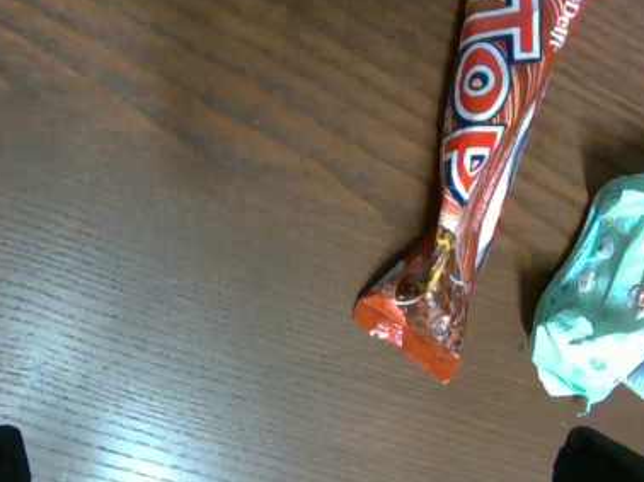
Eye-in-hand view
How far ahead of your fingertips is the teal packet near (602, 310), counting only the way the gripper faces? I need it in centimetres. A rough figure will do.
Roughly 14 cm.
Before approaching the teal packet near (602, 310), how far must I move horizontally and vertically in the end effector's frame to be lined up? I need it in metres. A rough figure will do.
Move 0.14 m to the right and 0.05 m down.
